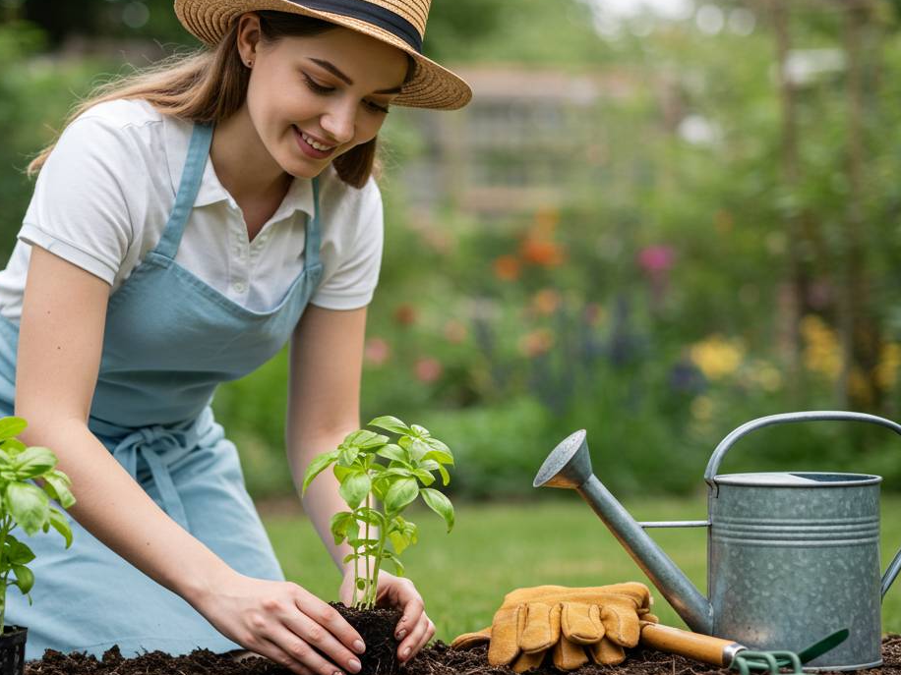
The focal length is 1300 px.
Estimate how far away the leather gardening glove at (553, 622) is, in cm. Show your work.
Edges: (451, 641), (641, 635)
Actual size: about 31.0 cm
Size in pixels = sqrt((641 - 451)^2 + (641 - 635)^2) = 190 px
Distance = focal length * actual size / size in pixels = 1300 * 31.0 / 190 = 212.1 cm
